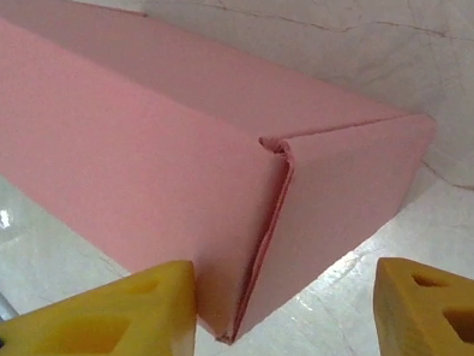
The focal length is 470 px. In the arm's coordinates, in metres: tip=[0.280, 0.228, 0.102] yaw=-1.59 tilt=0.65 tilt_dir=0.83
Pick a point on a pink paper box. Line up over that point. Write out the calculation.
Pink paper box: pixel (171, 143)
Going straight down, the gripper lands at: (310, 268)
Error right in the image ≈ -0.024 m
Error up in the image ≈ 0.028 m
Image right, in the arm's axes = (cos(yaw), sin(yaw)) = (cos(-1.59), sin(-1.59)) = (-0.019, -1.000)
Image up, in the arm's axes = (-sin(yaw), cos(yaw)) = (1.000, -0.019)
Move = error right · image right + error up · image up = -0.024 · (-0.019, -1.000) + 0.028 · (1.000, -0.019) = (0.028, 0.023) m
New position = tip + move = (0.280, 0.228) + (0.028, 0.023) = (0.308, 0.251) m
Length of the move = √(0.028² + 0.023²) = 0.036 m
Lined up to begin with (within 0.02 m)? 0.036 ≥ 0.02, so no
